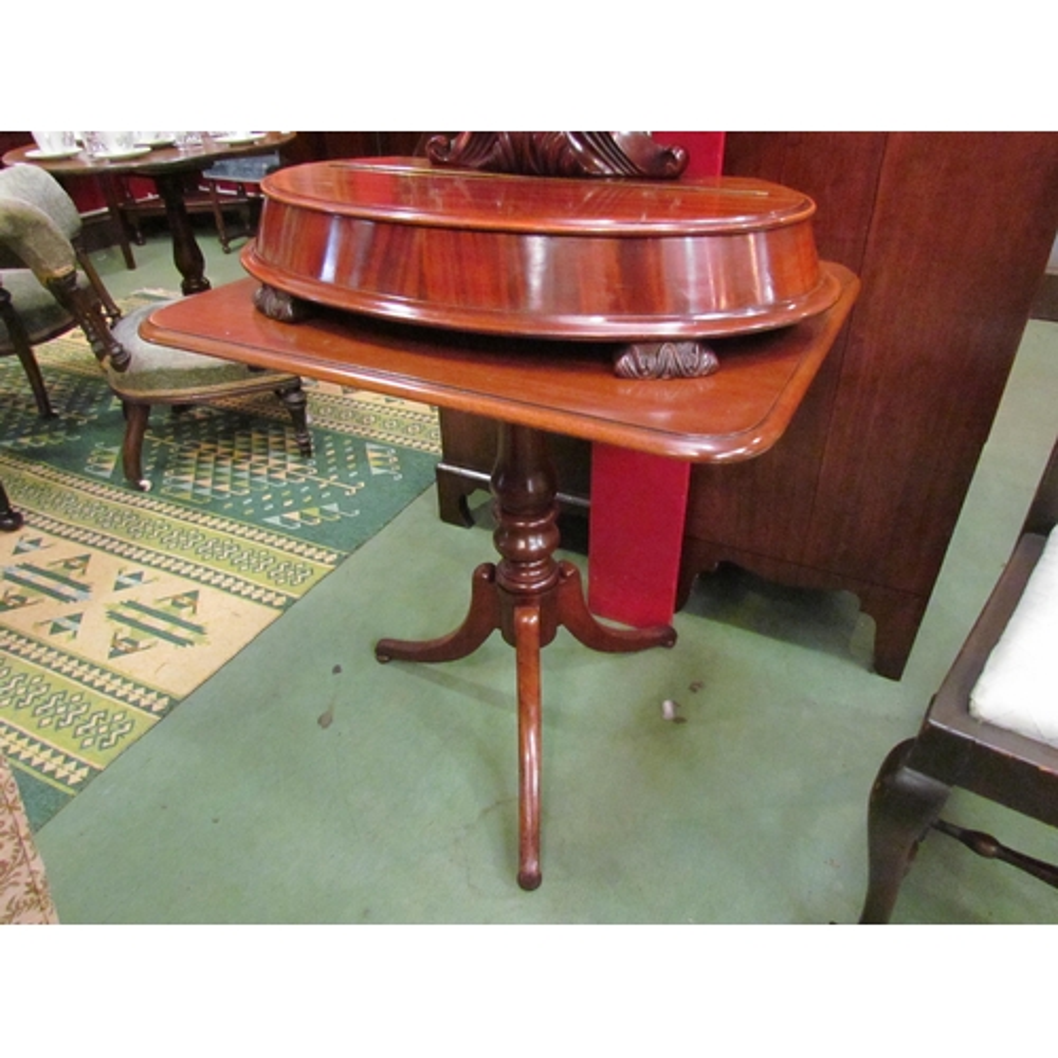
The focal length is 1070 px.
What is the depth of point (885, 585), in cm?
154.0
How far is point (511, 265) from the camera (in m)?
0.917
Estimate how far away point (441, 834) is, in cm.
137.8
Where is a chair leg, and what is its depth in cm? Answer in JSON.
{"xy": [896, 828], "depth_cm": 107.7}
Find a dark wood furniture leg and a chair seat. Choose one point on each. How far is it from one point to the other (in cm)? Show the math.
Dark wood furniture leg: pixel (527, 610), depth ≈ 139.8 cm
Chair seat: pixel (180, 369), depth ≈ 210.3 cm
Gap in the image plane ≈ 80.5 cm
Depth gap = 210.3 − 139.8 = 70.5 cm
Straight-line distance = √(gap in the image plane² + depth gap²) = √(80.5² + 70.5²) = 107.0 cm
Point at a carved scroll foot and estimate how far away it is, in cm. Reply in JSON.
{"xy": [665, 360], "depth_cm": 91.8}
